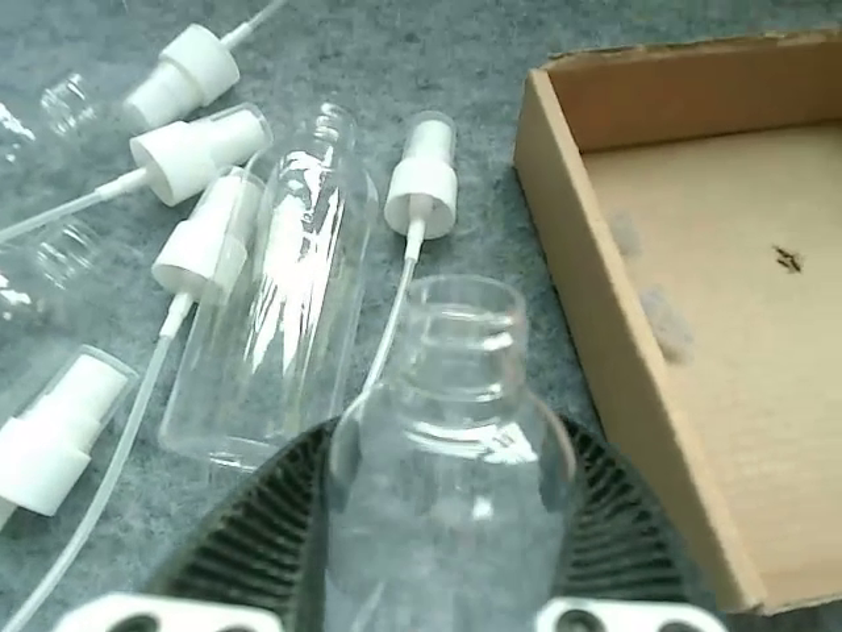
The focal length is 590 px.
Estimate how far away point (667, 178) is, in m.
0.214
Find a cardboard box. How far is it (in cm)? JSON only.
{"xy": [708, 141], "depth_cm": 22.3}
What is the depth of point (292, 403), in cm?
17.6
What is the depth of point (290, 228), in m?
0.198
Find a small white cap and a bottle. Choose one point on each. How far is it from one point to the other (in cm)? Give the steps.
Small white cap: pixel (198, 69), depth ≈ 20.5 cm
Bottle: pixel (267, 354), depth ≈ 18.2 cm
Gap across the image ≈ 10.1 cm
Depth gap = 20.5 - 18.2 = 2.3 cm
Straight-line distance = sqrt(gap across the image^2 + depth gap^2) = sqrt(10.1^2 + 2.3^2) = 10.4 cm
